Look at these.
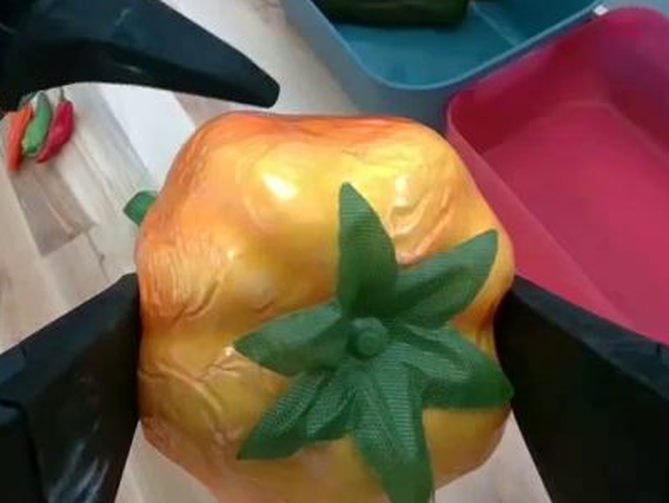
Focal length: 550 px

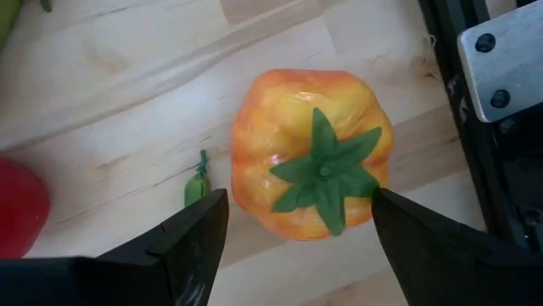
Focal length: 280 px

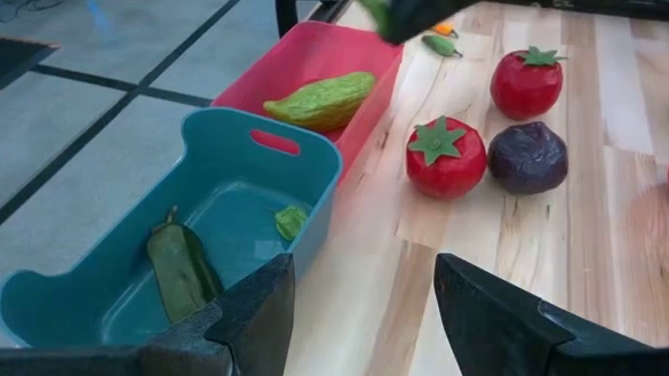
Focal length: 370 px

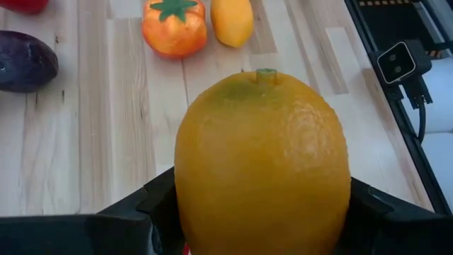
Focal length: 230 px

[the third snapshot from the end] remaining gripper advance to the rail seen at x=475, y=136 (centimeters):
5.3
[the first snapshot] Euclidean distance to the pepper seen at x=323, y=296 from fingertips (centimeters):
2.5
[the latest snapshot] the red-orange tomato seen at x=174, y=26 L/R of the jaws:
left
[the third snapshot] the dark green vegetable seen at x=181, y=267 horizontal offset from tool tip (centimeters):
11.7 to the left
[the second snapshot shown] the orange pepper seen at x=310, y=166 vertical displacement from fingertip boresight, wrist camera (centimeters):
1.5 up
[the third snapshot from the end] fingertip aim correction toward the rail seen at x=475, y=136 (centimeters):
10.2 to the right; 1.1 up
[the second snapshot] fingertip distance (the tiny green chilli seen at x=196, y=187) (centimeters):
7.8
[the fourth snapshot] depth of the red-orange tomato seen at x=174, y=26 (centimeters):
24.1
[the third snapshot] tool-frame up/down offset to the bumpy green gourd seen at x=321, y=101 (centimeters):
3.0 up
